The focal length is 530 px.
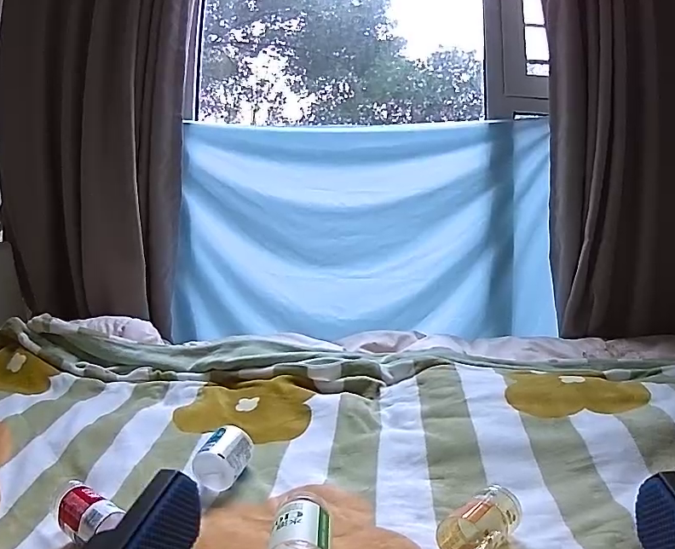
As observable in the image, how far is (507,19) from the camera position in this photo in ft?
4.590

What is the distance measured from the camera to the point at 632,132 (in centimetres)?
119.3

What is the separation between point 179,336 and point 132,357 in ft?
1.523

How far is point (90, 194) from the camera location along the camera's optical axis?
1277 mm

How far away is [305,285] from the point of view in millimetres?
1491

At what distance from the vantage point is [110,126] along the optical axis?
1.260m

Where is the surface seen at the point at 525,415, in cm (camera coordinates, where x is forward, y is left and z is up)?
(71.5, -27.5, -20.7)

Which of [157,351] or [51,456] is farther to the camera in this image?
[157,351]

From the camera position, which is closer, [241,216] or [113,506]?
[113,506]

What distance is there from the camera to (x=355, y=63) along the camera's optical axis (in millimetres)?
1468

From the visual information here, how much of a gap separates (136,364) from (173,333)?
1.474 feet

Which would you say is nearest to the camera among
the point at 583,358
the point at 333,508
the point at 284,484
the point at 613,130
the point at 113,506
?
the point at 113,506

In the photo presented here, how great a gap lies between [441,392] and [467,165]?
0.810 metres

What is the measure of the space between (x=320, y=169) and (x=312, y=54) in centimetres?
36.5

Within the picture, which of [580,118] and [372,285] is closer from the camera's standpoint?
[580,118]

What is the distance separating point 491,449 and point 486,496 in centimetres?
19.0

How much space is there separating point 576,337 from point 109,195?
1.286 metres

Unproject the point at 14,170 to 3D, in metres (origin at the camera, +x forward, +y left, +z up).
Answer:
(1.329, 0.976, 0.329)

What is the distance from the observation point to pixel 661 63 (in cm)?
115.9

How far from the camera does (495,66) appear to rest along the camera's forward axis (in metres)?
1.418

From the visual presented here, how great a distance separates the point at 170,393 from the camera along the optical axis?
929mm

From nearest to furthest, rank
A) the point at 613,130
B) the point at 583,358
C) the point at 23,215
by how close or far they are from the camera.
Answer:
the point at 583,358 → the point at 613,130 → the point at 23,215

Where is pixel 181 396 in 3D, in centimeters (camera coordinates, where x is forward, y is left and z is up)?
(91.9, 29.3, -21.8)
